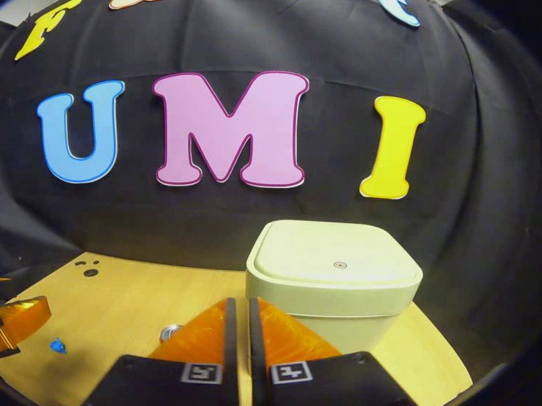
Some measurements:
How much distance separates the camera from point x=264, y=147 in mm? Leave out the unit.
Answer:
505
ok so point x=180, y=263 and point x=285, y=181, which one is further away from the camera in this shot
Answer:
point x=180, y=263
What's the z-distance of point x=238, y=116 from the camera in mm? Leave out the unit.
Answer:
469
